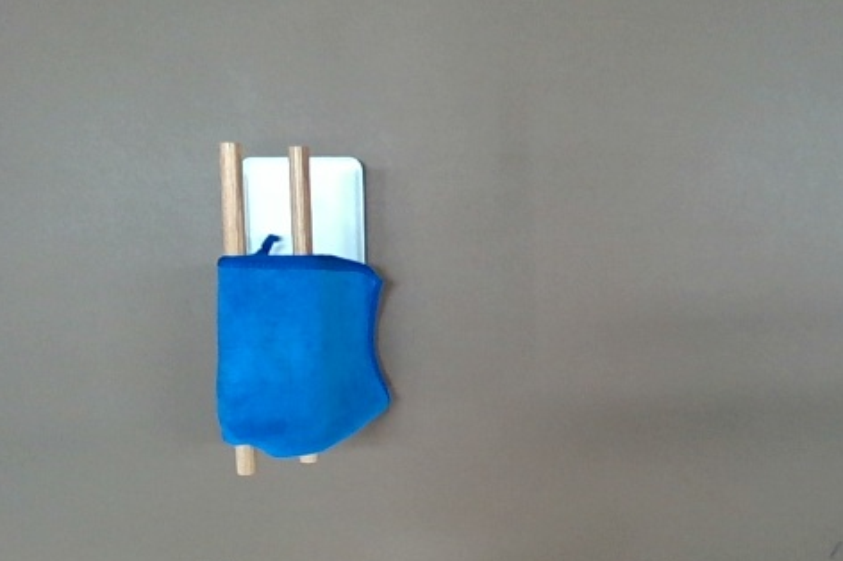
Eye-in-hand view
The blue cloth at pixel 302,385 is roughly 129 millimeters across.
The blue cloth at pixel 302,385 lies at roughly 526 millimeters from the camera.
